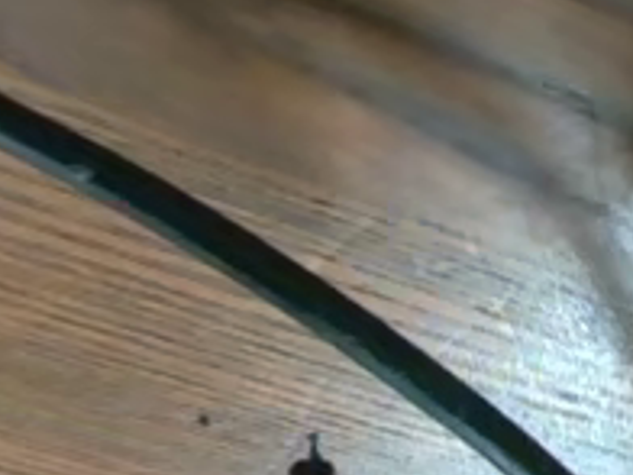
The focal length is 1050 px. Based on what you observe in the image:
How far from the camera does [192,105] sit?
0.342 ft

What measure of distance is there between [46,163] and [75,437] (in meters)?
0.043

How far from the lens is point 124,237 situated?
116 millimetres

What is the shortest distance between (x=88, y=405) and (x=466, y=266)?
4.9cm

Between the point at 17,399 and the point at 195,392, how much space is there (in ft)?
0.068

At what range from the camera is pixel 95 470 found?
0.461 feet

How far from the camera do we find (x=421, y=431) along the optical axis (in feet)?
0.424

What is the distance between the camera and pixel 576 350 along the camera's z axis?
0.118m

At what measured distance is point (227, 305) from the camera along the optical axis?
12.0 cm

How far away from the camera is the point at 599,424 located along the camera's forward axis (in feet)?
0.410

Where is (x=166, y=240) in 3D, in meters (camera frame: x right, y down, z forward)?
(-0.015, 0.000, 0.115)

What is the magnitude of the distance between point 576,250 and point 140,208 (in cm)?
4.4

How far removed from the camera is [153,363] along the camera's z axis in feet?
0.417

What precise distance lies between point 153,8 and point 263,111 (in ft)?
0.045

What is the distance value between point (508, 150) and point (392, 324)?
27 mm

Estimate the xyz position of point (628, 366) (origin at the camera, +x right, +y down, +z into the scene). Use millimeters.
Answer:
(36, 15, 119)

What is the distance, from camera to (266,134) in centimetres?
10.5

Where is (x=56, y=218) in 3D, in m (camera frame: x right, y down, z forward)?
(-0.026, -0.002, 0.115)
